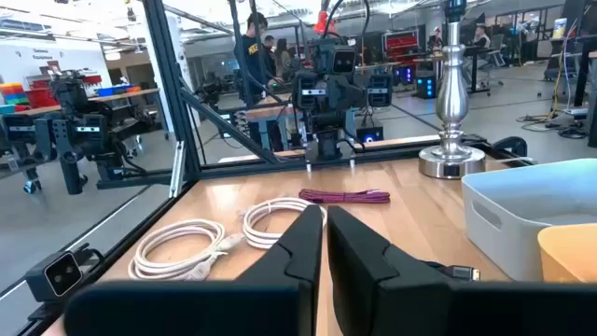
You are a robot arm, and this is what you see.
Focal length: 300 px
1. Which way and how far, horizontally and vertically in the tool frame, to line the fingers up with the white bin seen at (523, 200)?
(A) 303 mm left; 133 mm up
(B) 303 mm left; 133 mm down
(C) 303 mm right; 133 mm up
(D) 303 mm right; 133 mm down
D
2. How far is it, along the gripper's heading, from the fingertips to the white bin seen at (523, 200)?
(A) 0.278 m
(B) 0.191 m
A
